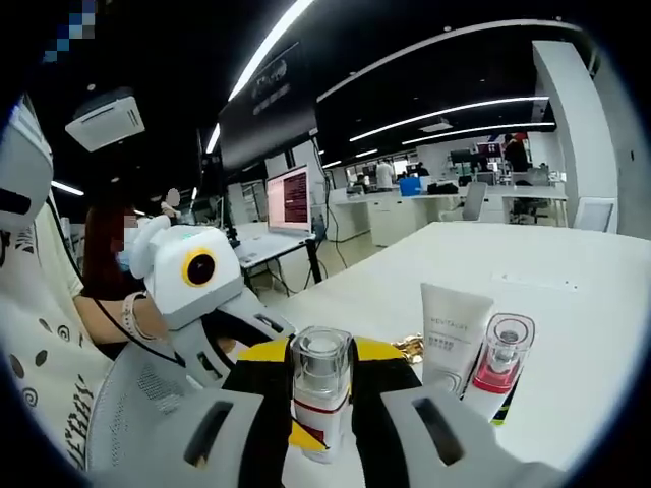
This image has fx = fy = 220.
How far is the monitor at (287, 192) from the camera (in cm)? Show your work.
Actual span ≈ 22.0 cm
Edges: (287, 171), (289, 229)
Span in pixels = √((289 − 287)² + (229 − 171)²) = 58 px
Distance = focal length × actual span ÷ span in pixels = 220 × 22.0 ÷ 58 = 83.4 cm
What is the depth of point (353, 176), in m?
4.96
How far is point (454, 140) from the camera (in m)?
4.34
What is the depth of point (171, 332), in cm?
11.9
